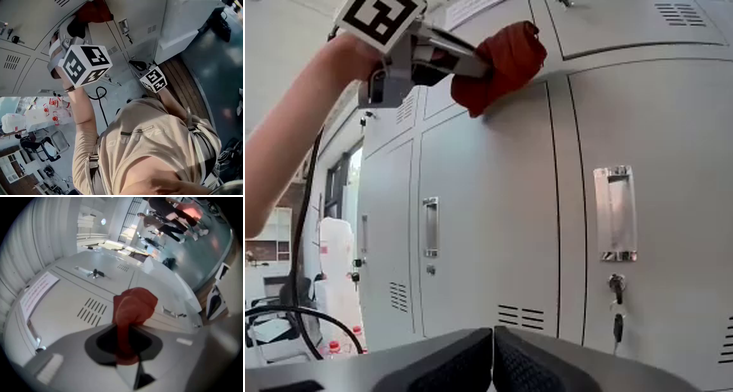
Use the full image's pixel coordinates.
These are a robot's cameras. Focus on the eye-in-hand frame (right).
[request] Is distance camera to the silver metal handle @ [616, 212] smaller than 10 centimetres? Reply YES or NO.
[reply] NO
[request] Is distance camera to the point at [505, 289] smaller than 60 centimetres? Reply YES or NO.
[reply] YES
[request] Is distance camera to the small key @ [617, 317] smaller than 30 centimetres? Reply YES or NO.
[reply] YES
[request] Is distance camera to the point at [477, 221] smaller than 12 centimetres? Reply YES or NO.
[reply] NO
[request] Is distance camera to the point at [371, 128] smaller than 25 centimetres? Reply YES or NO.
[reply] NO
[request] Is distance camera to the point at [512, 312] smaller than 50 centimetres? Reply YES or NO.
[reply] YES
